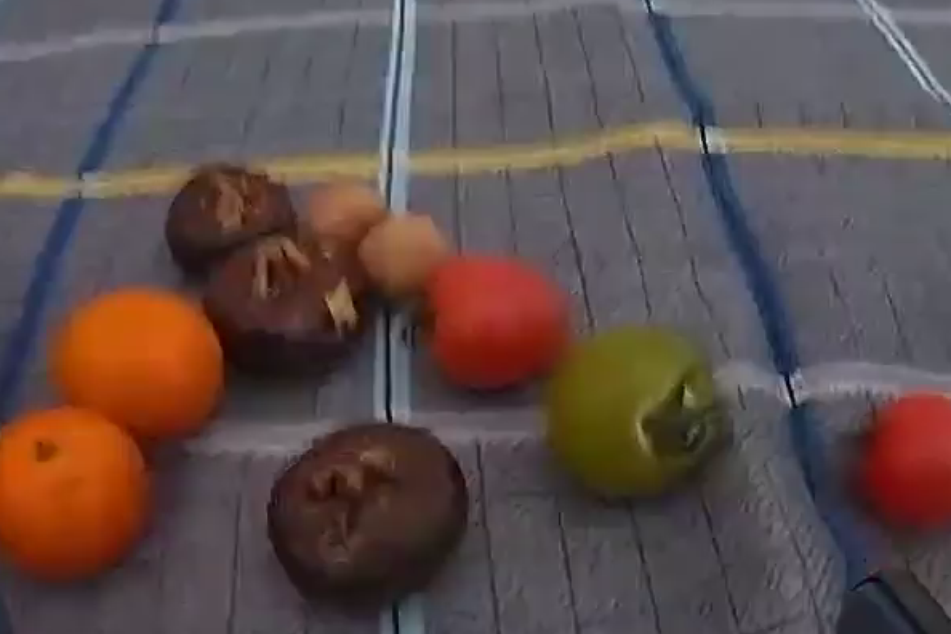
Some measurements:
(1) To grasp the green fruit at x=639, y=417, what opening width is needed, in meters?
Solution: 0.040
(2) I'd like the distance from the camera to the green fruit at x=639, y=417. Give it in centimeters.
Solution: 20.9
